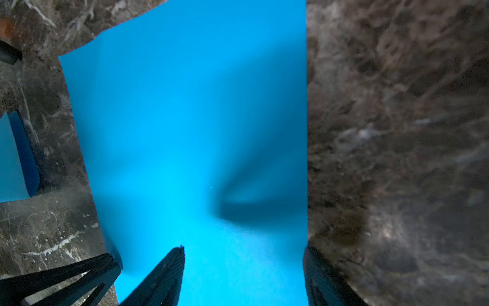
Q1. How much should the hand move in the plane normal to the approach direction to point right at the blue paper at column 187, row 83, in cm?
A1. In gripper coordinates, pointing the fingers straight at the blue paper at column 187, row 83 calls for a shift of 3.4 cm to the left and 7.8 cm up.

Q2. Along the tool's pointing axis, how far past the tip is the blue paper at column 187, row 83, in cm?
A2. About 5.0 cm.

